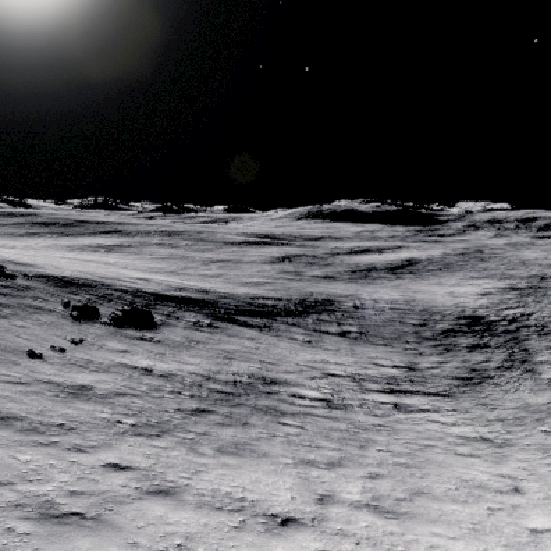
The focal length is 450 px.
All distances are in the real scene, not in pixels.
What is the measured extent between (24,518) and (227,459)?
4.55m

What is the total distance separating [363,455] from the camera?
12.9 m

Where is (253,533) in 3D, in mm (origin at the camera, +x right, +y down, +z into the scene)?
(-313, 4102, 7697)

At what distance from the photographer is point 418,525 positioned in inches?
357

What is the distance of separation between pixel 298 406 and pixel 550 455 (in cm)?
855

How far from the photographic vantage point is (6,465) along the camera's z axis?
8119 mm

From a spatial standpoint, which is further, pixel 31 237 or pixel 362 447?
pixel 31 237

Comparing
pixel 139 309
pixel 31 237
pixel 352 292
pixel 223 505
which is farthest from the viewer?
pixel 31 237

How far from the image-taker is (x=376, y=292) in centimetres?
4778

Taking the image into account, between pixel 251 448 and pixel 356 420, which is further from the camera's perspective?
pixel 356 420

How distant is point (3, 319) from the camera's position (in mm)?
18137

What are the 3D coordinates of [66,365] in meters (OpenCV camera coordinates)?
(-6.62, 2.78, 15.01)

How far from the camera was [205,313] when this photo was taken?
2992cm

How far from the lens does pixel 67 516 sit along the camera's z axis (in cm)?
703

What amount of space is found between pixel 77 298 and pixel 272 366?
11608 millimetres

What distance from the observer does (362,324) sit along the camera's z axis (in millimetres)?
34036

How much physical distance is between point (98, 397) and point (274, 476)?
5.58m

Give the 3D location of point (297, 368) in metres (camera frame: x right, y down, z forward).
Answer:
(1.12, 4.41, 22.26)

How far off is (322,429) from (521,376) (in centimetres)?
1672

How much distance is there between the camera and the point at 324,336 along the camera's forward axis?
30.1m

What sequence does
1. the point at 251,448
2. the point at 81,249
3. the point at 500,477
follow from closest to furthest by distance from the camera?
the point at 251,448 → the point at 500,477 → the point at 81,249

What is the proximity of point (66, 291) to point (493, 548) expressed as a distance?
23.9 meters

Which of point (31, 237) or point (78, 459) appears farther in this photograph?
point (31, 237)
